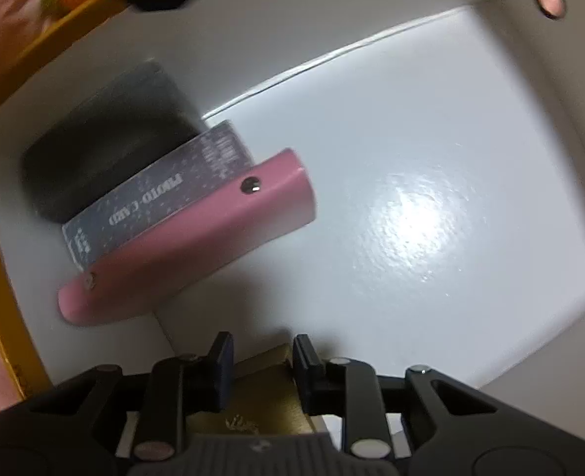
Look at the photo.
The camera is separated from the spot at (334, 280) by 7.2 in.
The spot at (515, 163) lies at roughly 7.0 in from the camera.
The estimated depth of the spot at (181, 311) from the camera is 7.3 in.
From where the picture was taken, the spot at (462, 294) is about 7.1 in away.
